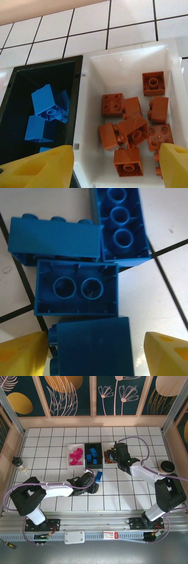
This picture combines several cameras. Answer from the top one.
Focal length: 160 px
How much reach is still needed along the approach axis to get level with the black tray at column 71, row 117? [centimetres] 8.1 centimetres
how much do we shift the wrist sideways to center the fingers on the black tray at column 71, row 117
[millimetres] Left 50 millimetres
